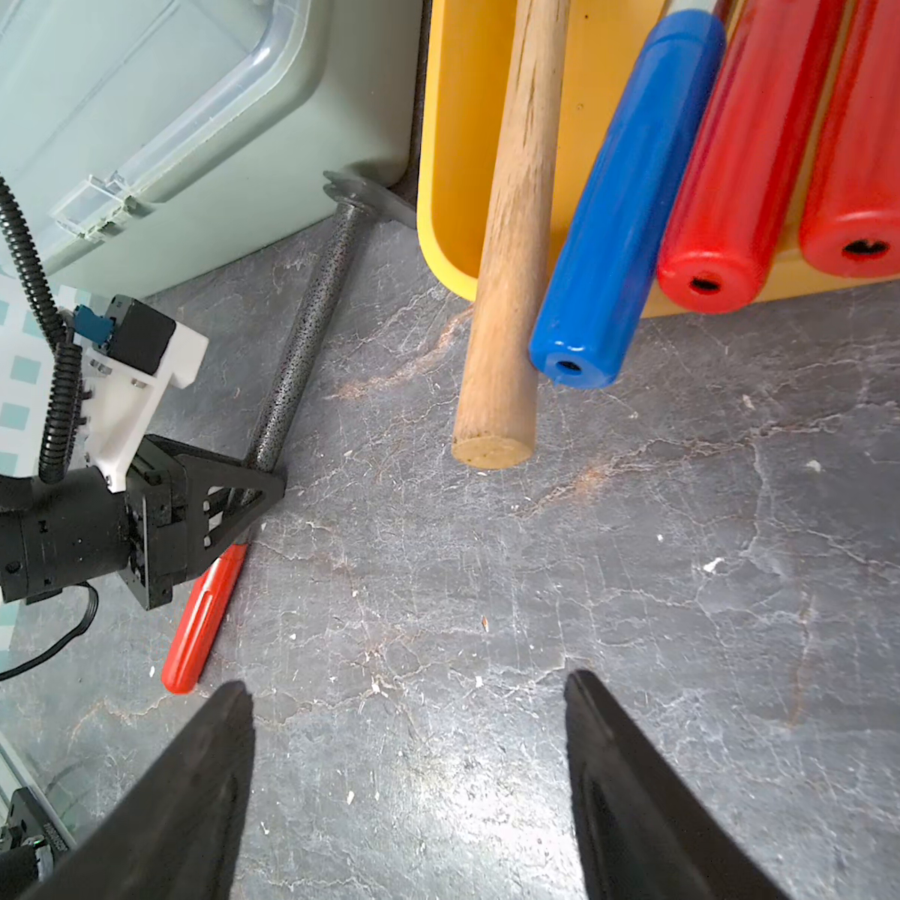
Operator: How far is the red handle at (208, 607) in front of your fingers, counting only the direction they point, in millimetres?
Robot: 203 mm
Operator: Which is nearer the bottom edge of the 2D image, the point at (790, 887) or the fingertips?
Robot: the point at (790, 887)
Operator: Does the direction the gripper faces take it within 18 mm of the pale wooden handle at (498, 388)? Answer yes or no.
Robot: no
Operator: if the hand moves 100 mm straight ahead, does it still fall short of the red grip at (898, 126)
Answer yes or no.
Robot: no
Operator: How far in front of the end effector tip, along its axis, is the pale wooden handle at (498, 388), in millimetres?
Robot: 72 mm
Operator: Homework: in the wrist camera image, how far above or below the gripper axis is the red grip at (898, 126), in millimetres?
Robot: up by 95 mm
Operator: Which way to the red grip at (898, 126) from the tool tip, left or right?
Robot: right
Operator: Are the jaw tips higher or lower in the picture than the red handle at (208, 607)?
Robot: lower
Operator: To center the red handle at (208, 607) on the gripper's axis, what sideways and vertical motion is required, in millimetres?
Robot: left by 140 mm and down by 172 mm
